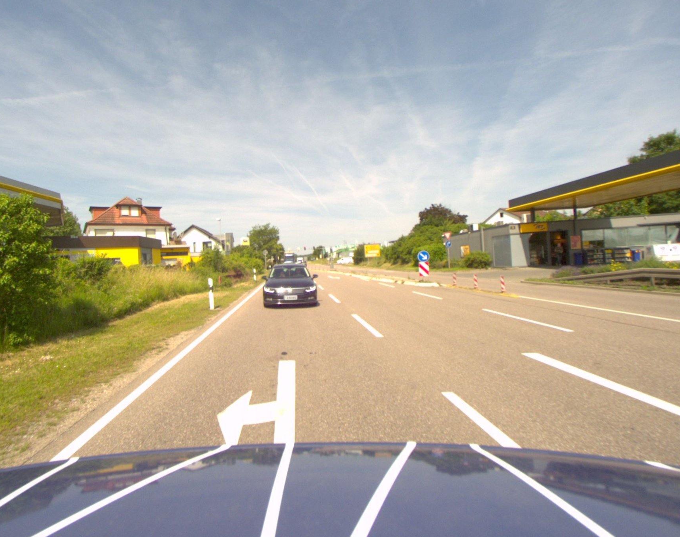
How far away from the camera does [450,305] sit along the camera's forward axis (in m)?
12.7

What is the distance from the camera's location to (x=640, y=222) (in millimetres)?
30266

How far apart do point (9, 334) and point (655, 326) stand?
44.7ft

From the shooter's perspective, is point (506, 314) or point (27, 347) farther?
point (506, 314)

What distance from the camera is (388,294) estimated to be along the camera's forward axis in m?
16.7

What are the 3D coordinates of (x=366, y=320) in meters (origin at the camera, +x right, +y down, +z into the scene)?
(0.61, 1.39, 9.88)

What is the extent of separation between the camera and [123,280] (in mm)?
13651

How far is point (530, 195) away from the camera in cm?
2854

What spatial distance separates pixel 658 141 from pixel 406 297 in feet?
165

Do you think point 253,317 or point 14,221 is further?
point 253,317

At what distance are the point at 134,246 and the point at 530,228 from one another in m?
32.2

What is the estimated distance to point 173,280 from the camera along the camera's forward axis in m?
15.2

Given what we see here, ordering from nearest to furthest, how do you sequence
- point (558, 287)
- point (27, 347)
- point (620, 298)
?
point (27, 347) → point (620, 298) → point (558, 287)

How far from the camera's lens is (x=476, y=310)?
448 inches

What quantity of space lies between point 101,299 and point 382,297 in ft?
34.1

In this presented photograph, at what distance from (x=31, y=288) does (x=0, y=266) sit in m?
0.66

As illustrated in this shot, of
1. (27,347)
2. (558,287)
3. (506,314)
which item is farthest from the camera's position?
(558,287)

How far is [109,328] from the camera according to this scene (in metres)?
9.06

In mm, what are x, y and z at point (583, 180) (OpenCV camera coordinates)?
(14123, -5290, 23658)

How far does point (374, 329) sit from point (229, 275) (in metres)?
18.2

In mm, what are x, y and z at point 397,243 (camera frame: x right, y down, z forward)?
(8500, -4088, 59495)

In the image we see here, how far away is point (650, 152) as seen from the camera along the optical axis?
158 feet
